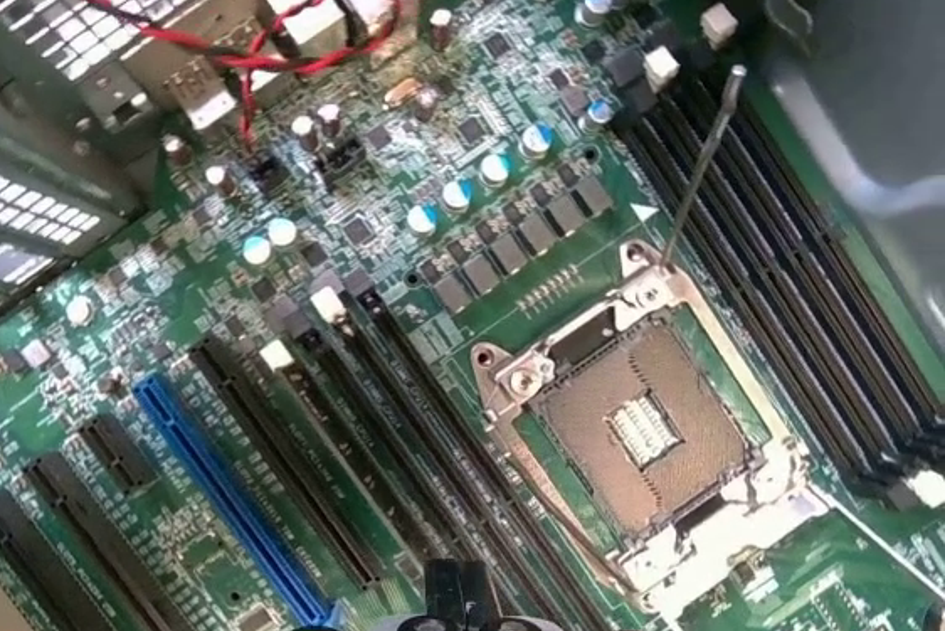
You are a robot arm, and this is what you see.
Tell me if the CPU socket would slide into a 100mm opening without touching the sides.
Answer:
Yes
